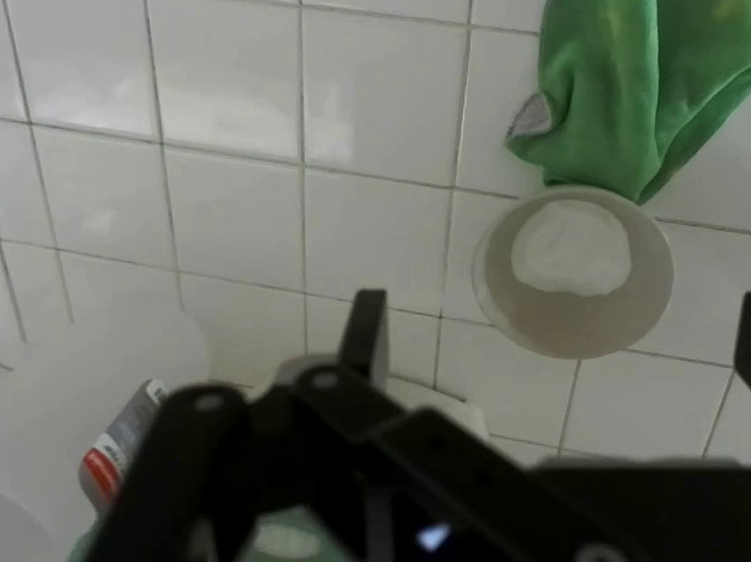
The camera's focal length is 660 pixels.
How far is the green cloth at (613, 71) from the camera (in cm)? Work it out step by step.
True span ≈ 12.5 cm
Edge pixels: (540, 50), (735, 107)
Span in pixels = √((735 − 540)² + (107 − 50)²) = 203 px
Depth = focal length × true span ÷ span in pixels = 660 × 12.5 ÷ 203 = 40.6 cm
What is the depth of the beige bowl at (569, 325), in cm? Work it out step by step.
True span ≈ 12.5 cm
Edge pixels: (489, 230), (660, 316)
Span in pixels = √((660 − 489)² + (316 − 230)²) = 191 px
Depth = focal length × true span ÷ span in pixels = 660 × 12.5 ÷ 191 = 43.2 cm
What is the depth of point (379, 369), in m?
0.135
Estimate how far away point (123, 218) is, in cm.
53.6
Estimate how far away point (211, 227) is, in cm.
52.4
